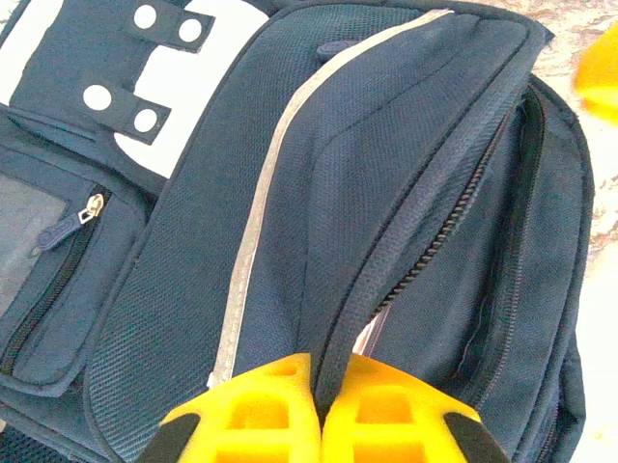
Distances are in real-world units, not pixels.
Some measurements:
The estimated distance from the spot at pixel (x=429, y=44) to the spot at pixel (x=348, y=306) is 9.5 centimeters.
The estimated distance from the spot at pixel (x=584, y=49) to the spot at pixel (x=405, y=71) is 34.7 centimeters.
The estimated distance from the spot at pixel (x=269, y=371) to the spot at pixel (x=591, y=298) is 31.1 centimeters.
